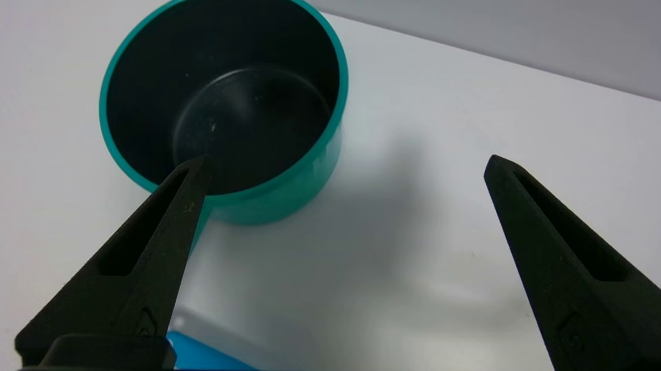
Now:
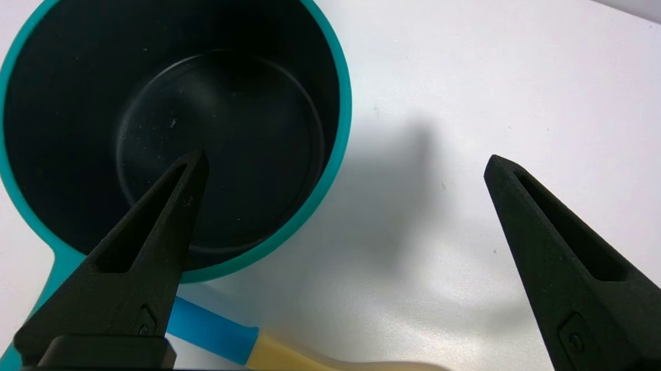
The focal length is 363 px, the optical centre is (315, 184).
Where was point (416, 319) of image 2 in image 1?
out of view
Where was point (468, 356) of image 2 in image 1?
out of view
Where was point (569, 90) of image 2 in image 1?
[585, 160]
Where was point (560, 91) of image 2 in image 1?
[576, 162]
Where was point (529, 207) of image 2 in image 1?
on the gripper
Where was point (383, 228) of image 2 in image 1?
[419, 296]
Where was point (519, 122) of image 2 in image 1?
hidden
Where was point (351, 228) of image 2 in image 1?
[389, 297]
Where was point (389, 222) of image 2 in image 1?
[425, 290]
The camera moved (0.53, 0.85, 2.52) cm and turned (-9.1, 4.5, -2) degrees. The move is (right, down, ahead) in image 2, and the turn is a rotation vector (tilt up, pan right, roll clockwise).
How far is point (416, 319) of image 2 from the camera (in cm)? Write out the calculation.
Same point in image 1: out of view, so can't triangulate
Depth ≈ 17.7 cm
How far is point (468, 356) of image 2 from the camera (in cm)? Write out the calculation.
Same point in image 1: out of view, so can't triangulate
Depth ≈ 17.3 cm
